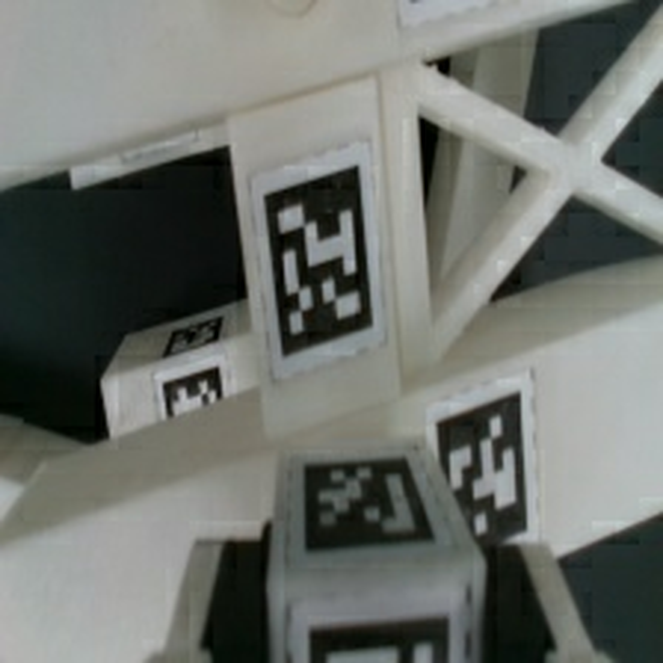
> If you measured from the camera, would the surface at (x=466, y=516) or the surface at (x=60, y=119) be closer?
the surface at (x=60, y=119)
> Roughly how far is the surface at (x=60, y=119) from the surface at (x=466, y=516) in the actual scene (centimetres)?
10cm
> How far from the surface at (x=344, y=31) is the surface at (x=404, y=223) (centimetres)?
3cm
